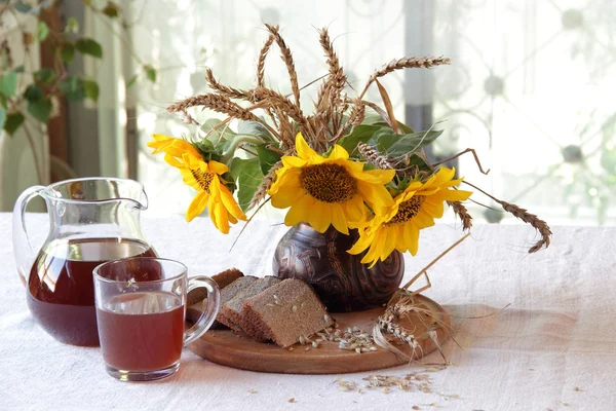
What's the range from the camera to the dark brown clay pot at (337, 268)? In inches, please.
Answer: 58.5 inches
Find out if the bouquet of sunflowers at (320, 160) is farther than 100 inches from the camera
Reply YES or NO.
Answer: NO
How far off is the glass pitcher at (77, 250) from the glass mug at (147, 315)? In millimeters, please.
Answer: 169 millimeters
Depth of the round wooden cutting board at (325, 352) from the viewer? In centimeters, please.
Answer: 137.5 centimeters
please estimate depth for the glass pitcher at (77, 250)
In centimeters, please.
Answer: 143.6 centimeters
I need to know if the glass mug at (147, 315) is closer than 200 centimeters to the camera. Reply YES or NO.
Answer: YES
